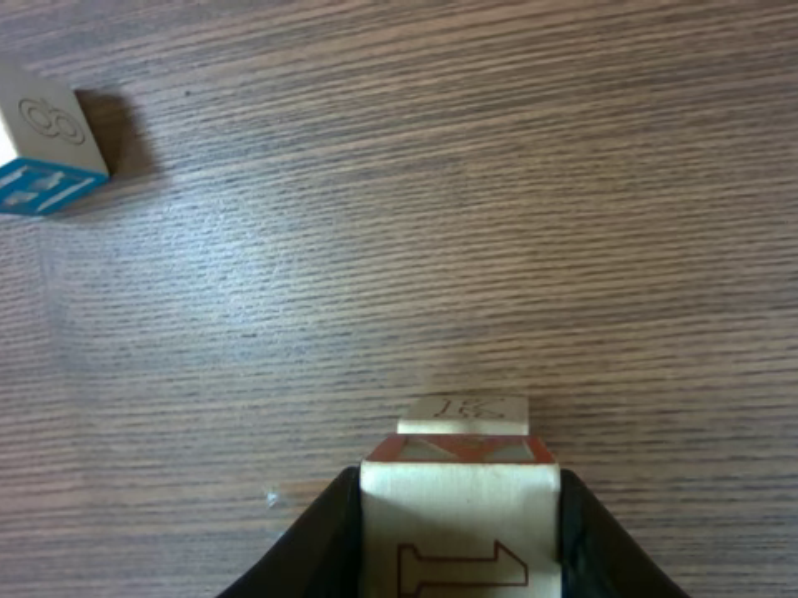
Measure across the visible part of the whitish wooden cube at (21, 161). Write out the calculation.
Actual span ≈ 4.0 cm
Edge pixels: (21, 70), (21, 213)
Apparent span = 213 - 70 = 143 px
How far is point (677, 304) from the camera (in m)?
0.144
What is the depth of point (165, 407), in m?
0.167
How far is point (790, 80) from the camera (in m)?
0.137
